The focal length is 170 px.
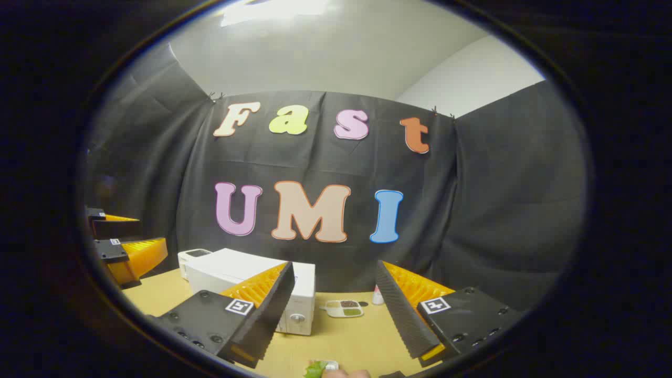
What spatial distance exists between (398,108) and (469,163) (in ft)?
2.085

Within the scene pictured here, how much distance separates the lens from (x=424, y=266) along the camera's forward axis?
2.844ft

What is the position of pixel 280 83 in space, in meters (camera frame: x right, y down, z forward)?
(-0.709, -1.563, 1.617)

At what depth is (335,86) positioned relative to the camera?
74.69 inches

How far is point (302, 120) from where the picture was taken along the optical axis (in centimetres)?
89.7

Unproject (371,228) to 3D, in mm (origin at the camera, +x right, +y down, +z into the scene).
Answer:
(185, 214, 850)

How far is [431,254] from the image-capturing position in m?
0.865

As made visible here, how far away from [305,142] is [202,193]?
708 mm

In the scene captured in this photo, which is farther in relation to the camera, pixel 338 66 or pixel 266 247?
pixel 338 66

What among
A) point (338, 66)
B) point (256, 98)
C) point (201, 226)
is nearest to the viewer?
point (201, 226)

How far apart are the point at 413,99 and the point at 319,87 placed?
1.267 metres

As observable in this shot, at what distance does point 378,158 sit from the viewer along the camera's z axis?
90.2 centimetres

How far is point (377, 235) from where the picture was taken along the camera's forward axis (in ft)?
2.770

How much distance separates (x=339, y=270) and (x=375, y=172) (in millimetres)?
625

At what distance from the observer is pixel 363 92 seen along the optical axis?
2.042 metres

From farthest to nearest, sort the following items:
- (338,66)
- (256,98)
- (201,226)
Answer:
(338,66) → (256,98) → (201,226)

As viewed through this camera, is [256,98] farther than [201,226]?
Yes

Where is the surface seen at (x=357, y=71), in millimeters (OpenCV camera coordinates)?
(273, -1774, 1626)

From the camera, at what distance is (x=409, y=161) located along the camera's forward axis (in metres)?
0.920

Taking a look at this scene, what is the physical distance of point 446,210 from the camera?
0.864 meters

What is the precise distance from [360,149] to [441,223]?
2.303 ft

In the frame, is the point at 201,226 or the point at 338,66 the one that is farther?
the point at 338,66

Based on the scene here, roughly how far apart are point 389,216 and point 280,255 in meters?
0.623
